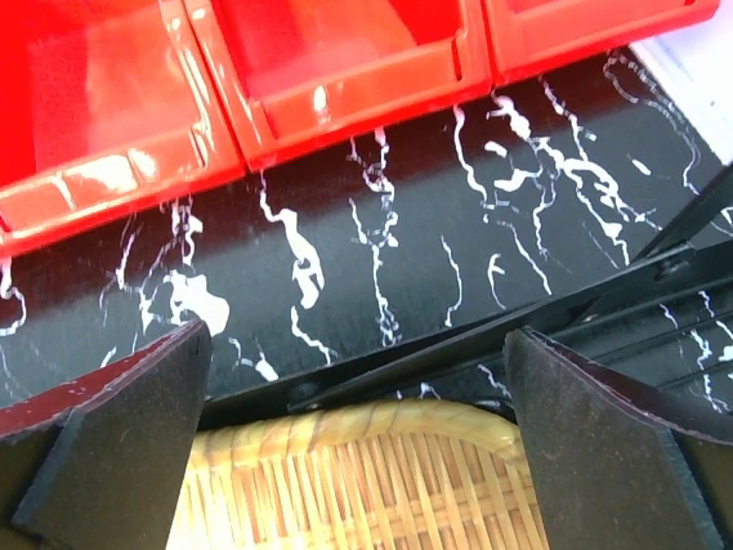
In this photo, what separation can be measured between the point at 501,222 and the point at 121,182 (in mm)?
172

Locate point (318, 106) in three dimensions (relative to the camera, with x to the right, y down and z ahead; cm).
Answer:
(-2.1, -7.5, 22.1)

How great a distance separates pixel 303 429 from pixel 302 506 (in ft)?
0.07

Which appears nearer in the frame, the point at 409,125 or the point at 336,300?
the point at 336,300

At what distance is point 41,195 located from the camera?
0.21 m

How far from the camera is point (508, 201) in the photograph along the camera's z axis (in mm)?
242

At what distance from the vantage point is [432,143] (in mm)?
259

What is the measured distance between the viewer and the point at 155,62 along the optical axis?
29.2 centimetres

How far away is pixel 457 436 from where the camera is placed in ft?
0.48

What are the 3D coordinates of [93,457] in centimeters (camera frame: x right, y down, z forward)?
(-4.6, 3.1, 8.4)

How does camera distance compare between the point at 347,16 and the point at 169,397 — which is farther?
the point at 347,16

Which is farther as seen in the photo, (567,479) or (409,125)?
(409,125)

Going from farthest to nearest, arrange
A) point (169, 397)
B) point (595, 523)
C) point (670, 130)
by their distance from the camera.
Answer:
point (670, 130)
point (169, 397)
point (595, 523)

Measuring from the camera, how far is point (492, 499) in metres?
0.14

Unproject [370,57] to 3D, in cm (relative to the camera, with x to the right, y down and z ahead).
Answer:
(0.2, -12.5, 28.6)

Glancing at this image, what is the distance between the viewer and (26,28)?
29.6 cm

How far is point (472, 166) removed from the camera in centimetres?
25.2

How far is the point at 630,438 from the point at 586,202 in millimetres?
181

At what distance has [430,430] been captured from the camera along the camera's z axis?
0.485 feet

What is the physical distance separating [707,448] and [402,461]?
0.10 meters

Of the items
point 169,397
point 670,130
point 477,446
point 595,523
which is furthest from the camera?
point 670,130

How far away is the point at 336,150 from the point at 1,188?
15.1 centimetres

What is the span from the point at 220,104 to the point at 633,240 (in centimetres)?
19.2
